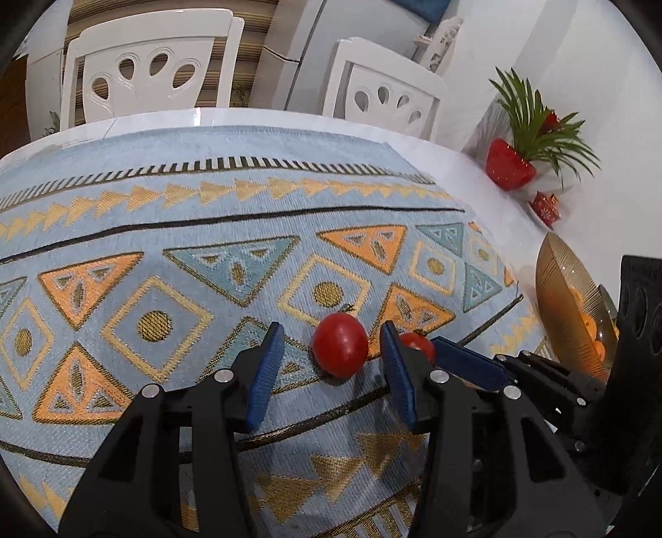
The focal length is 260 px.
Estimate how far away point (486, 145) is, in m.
0.62
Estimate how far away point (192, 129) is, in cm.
23.0
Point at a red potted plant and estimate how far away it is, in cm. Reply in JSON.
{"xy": [507, 163], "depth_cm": 51.2}
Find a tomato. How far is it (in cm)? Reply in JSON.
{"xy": [339, 344], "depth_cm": 11.2}
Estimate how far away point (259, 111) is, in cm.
32.2
